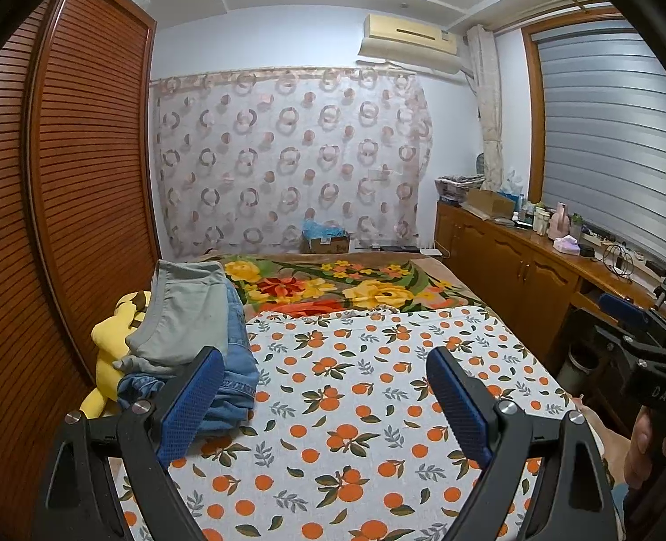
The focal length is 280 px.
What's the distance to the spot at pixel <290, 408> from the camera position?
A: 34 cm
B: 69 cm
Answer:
A
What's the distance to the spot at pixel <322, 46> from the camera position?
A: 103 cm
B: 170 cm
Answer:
B
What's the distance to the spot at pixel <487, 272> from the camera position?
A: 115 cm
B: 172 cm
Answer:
B
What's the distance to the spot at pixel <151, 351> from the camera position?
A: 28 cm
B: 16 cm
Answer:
A
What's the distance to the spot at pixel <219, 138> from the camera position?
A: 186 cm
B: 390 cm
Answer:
A
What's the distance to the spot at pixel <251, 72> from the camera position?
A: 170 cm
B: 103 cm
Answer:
A
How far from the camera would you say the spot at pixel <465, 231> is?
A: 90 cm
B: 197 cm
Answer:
B
